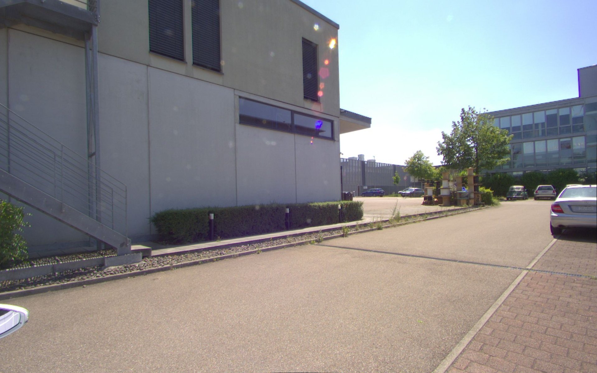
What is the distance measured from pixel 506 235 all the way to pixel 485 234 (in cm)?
61

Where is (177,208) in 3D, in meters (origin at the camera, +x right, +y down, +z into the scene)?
(-3.66, 0.47, 9.16)

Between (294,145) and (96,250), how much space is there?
800 centimetres

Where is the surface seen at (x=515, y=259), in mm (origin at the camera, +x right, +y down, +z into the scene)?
(4479, 1328, 6303)

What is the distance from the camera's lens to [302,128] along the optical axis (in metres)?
15.6

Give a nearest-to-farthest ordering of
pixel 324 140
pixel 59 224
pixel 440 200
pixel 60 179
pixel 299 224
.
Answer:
pixel 60 179 < pixel 59 224 < pixel 299 224 < pixel 324 140 < pixel 440 200

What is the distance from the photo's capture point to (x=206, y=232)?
858cm

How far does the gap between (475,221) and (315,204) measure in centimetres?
830

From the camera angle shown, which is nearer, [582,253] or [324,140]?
[582,253]

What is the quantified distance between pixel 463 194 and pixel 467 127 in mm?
14739

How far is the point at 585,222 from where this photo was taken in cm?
812

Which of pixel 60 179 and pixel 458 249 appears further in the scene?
pixel 458 249

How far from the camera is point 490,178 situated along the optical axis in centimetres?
3979

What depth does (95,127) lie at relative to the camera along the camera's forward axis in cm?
771

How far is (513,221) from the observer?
13.6m

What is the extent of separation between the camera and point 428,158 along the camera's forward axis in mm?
46037

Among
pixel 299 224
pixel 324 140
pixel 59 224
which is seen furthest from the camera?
pixel 324 140

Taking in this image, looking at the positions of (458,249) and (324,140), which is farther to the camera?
(324,140)

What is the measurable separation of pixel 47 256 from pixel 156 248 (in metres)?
2.05

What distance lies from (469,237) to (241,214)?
22.9 ft

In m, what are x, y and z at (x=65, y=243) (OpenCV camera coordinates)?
(-5.53, 1.16, 7.22)

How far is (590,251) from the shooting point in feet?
22.7

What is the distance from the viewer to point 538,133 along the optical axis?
39.3m
